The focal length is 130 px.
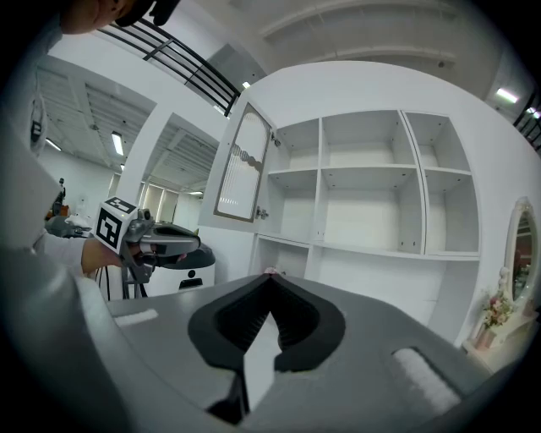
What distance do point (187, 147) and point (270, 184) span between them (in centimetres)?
221.3

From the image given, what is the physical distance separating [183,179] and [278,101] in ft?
13.311

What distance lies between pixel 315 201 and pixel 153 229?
0.502 metres

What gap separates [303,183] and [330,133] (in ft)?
1.122

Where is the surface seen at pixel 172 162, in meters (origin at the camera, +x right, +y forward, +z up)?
(-2.370, 2.499, 1.253)

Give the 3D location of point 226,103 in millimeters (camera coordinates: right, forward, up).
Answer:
(-769, 1693, 1889)

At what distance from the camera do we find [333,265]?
61.7 cm

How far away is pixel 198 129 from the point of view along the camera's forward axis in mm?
1291

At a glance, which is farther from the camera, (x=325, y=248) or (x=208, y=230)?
(x=208, y=230)

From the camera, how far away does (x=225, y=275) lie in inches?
40.10

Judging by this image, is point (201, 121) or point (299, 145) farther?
point (201, 121)

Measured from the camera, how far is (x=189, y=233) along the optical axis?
227 mm

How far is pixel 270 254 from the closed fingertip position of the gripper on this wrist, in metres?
0.629

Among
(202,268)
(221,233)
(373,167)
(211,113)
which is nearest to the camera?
(373,167)

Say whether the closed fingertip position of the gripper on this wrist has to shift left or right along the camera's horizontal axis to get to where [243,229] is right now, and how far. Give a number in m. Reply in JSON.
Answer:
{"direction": "left", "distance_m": 0.113}

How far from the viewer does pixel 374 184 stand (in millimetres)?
511

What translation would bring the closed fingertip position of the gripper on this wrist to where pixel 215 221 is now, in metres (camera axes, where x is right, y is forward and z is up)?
(-0.192, 0.330, 0.031)

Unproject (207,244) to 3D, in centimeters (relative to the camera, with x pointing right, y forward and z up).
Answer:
(-68.2, 126.1, -32.0)

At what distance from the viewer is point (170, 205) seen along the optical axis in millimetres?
4831

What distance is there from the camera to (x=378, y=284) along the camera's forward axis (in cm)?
47.2

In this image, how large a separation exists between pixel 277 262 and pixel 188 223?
601.6 centimetres

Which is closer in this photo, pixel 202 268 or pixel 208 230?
pixel 202 268

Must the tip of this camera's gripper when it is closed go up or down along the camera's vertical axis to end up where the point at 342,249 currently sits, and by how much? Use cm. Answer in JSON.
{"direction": "down", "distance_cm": 6.3}

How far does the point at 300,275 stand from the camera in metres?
0.691

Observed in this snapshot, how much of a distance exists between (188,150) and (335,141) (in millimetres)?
2449

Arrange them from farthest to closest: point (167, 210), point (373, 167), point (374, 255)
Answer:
point (167, 210) → point (374, 255) → point (373, 167)

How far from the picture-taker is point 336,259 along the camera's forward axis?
0.616 metres
